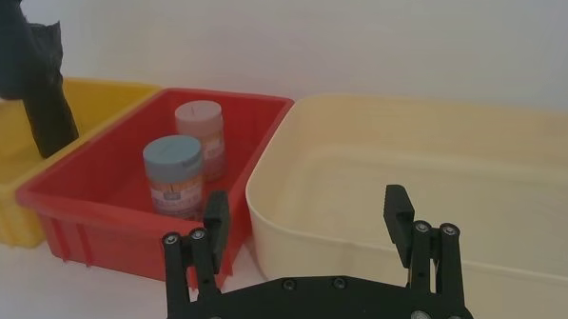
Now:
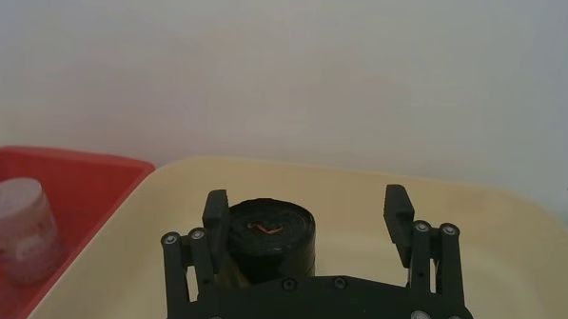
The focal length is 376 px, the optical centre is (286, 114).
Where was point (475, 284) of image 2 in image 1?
[565, 193]
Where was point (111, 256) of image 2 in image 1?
[285, 151]
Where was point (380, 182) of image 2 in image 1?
[482, 114]
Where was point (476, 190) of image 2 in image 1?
[565, 120]
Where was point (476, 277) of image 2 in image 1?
[566, 189]
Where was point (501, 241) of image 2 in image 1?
out of view
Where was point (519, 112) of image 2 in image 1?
out of view
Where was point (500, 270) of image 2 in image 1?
out of view
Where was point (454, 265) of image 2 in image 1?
on the gripper
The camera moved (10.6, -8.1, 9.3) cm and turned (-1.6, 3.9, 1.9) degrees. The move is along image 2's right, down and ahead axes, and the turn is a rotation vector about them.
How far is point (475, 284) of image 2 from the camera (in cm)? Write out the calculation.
Match in image 1: (565, 193)
Lens distortion: small
Corrected for the turn = (565, 193) rotated by (1.6, -3.9, -1.9) degrees = (528, 170)
Disparity in y = 170 − 284 = -114 px
Pixels from centre = 170 − 114 = 56 px
Depth = (focal length × move down − pixels from centre × move ahead) / disparity = (376 × (-8.1) − 56 × 9.3) / (-114) = (-3045.6 − 520.8) / (-114) = -3566.4 / (-114) = 31.3 cm
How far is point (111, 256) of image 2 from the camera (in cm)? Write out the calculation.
Match in image 1: (285, 151)
Lens distortion: small
Corrected for the turn = (285, 151) rotated by (1.6, -3.9, -1.9) degrees = (260, 141)
Disparity in x = 260 − 111 = 149 px
Pixels from centre = 260 − 286 = -26 px
Depth = (focal length × move right − pixels from centre × move ahead) / disparity = (376 × 10.6 − (-26) × 9.3) / 149 = (3985.6 − (-241.8)) / 149 = 4227.4 / 149 = 28.4 cm
